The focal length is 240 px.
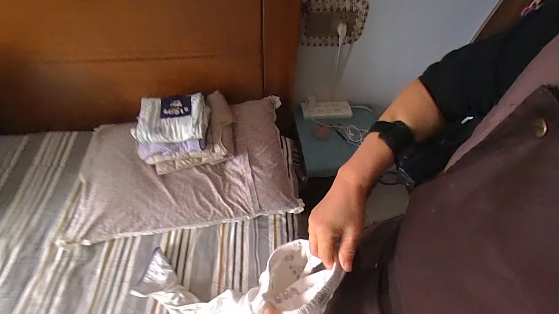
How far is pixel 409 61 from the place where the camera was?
1.225 m

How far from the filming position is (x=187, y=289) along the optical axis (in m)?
0.677

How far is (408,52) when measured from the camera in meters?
1.179

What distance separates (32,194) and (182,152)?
1.747 feet

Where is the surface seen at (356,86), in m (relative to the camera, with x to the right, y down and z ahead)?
(0.374, -0.343, 1.178)

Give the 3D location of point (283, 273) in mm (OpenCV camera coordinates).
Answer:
(8, 238, 495)

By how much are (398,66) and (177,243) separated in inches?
49.27

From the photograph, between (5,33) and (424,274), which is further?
(5,33)

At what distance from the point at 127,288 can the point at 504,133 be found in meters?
0.863

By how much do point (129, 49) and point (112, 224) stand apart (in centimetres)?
57.2

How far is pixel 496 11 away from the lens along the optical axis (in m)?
0.877

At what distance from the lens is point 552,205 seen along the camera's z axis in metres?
0.129

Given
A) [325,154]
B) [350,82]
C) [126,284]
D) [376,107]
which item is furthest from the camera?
[376,107]

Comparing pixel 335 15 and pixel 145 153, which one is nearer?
pixel 145 153

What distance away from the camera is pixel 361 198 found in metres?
0.330

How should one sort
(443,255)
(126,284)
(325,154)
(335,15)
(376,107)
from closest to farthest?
(443,255) → (126,284) → (335,15) → (325,154) → (376,107)

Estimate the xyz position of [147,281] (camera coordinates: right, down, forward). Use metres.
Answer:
(-0.369, 0.348, 0.678)

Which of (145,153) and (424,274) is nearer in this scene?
(424,274)

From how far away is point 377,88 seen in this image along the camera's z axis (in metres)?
1.251

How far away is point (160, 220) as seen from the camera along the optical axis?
2.457 ft

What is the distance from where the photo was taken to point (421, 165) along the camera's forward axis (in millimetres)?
338

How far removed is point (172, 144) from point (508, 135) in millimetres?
774

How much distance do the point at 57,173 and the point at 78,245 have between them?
0.306 meters
